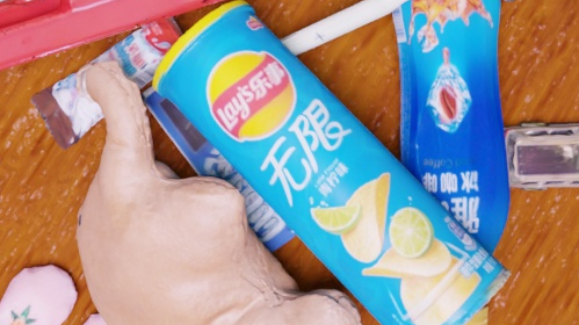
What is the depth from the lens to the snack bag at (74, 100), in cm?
63.5
